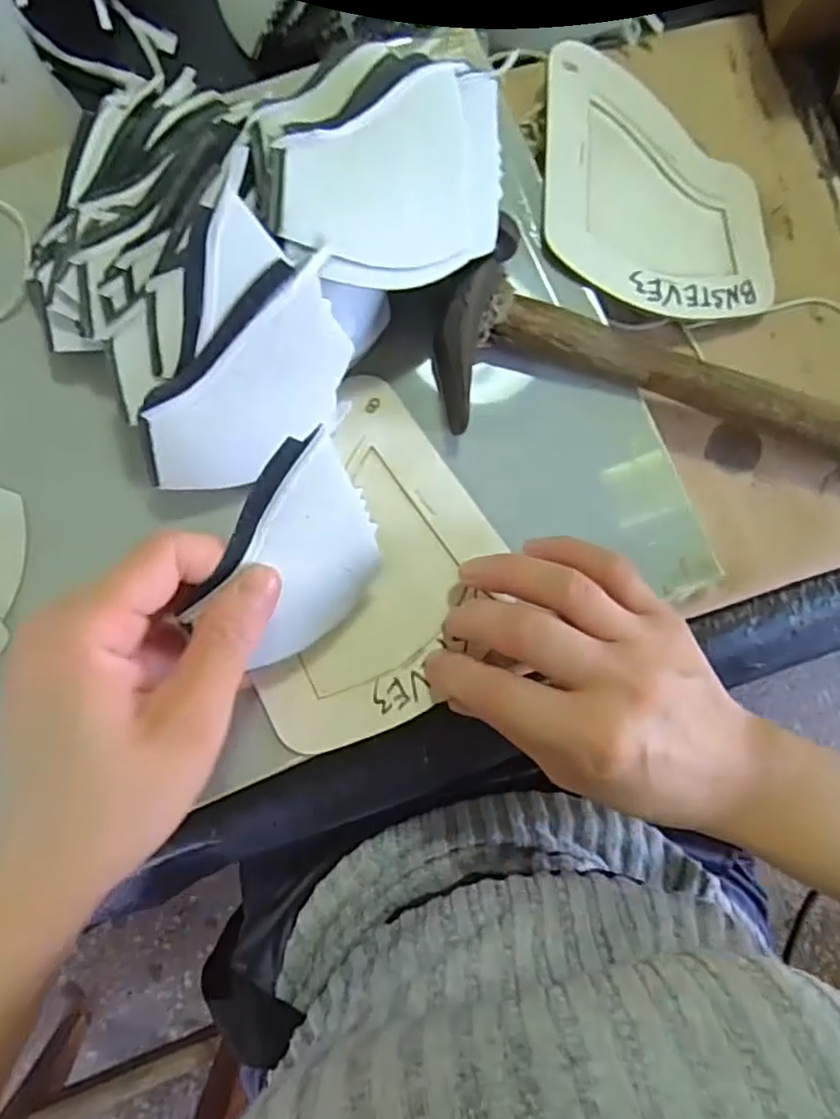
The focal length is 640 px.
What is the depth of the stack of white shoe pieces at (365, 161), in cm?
24.0
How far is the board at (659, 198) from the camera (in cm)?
30.9
